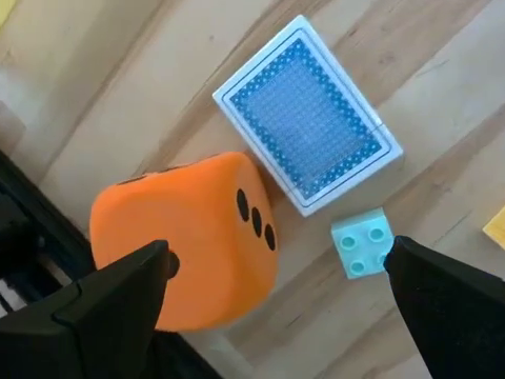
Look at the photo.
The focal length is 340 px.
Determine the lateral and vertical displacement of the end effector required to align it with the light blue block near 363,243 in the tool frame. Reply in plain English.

The alignment correction needed for the light blue block near 363,243 in the end effector's frame is 5.7 centimetres to the right and 3.8 centimetres down.

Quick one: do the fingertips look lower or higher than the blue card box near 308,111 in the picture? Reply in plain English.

In the picture, the fingertips appear lower than the blue card box near 308,111.

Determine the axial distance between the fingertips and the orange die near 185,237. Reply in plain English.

The axial distance from the jaws to the orange die near 185,237 is 4.3 centimetres.

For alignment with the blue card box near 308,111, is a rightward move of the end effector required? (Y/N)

Y

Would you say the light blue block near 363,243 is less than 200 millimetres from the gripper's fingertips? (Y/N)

Y

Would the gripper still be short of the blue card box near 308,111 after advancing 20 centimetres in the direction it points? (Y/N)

N

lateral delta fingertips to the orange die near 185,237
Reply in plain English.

The TCP must translate sideways to align with the orange die near 185,237, by 3.8 centimetres to the left.

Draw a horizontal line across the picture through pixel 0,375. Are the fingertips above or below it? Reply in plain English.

The fingertips appear above pixel 0,375 in the picture.

